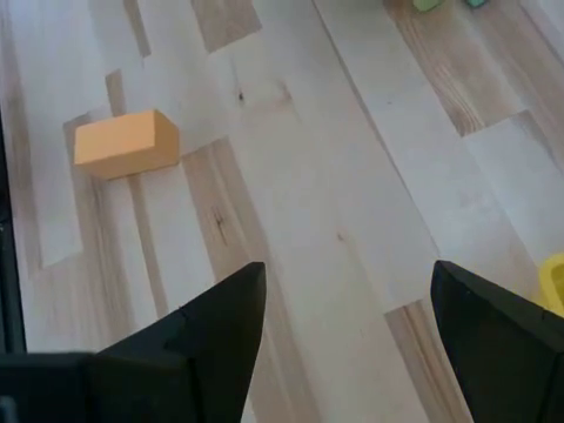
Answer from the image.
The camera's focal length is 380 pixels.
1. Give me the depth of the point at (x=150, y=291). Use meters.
0.26 meters
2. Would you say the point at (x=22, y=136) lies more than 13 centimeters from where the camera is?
Yes
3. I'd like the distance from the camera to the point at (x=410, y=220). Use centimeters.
22 centimeters
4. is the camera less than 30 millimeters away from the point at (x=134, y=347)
No
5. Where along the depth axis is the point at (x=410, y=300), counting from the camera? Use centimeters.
21 centimeters
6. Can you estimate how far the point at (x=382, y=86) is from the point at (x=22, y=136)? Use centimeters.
29 centimeters
